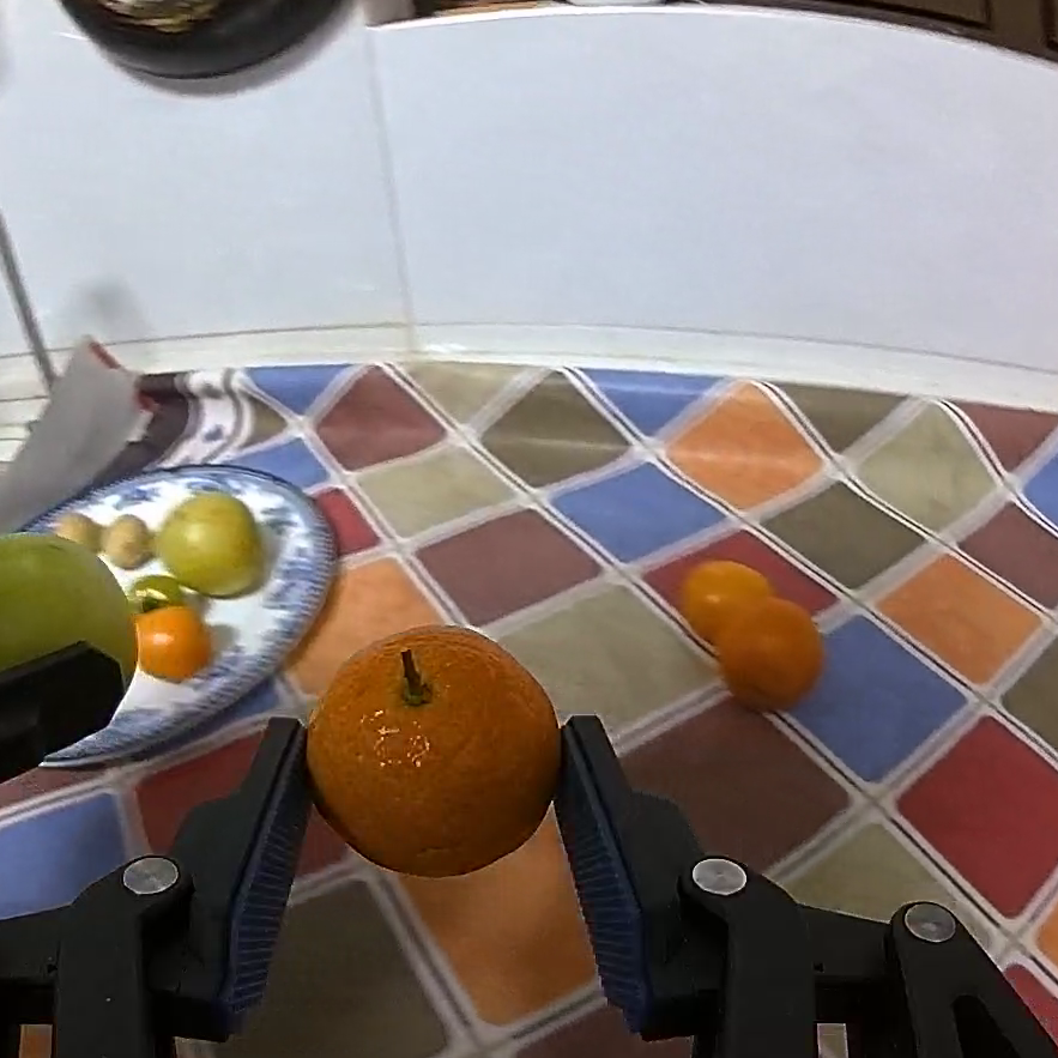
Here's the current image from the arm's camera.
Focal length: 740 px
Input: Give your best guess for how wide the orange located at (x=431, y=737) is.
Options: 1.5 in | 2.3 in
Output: 1.5 in
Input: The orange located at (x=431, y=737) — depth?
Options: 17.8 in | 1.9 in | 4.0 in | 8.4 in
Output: 4.0 in
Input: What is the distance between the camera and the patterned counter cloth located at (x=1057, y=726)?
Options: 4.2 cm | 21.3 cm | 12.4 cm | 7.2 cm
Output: 21.3 cm
